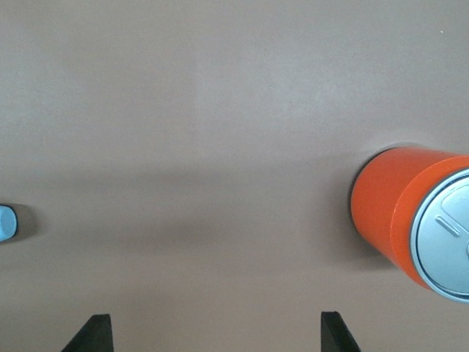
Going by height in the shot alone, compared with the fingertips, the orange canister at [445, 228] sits higher.
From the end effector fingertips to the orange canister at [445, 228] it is 13.6 in.
